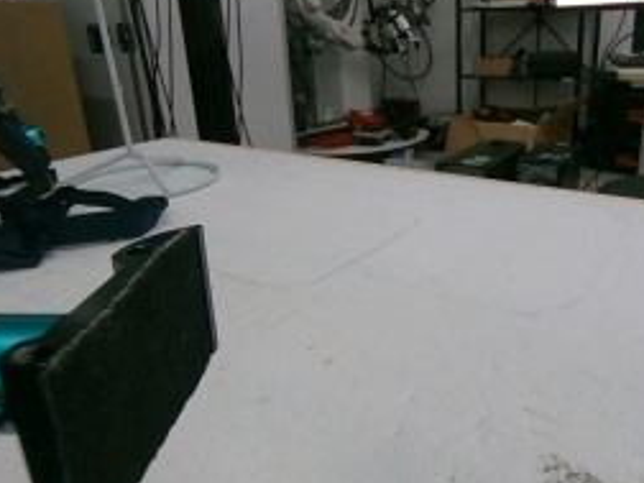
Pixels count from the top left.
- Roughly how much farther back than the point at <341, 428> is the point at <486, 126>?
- 233.7 centimeters
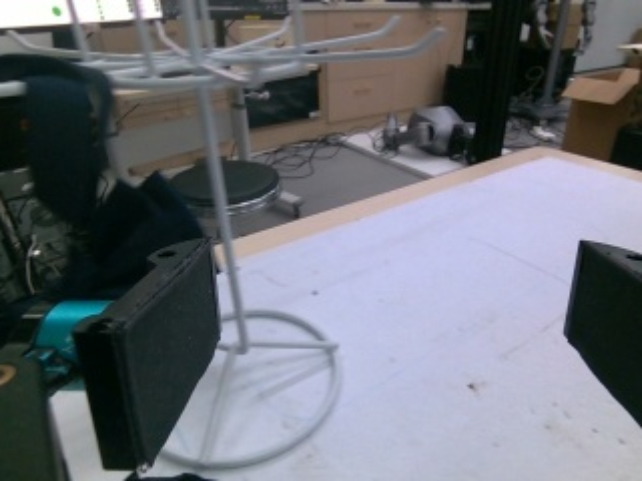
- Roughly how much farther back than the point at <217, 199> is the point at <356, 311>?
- 13.0 centimeters
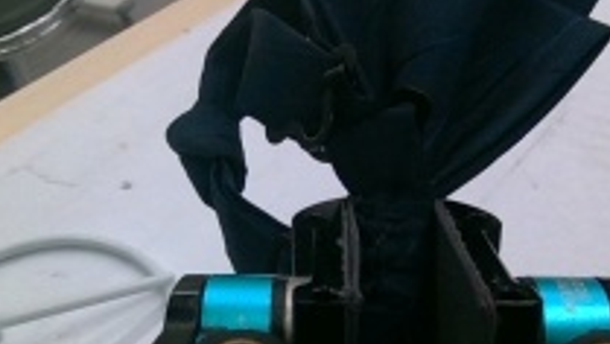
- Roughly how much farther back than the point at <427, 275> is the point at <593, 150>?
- 20.9 centimeters
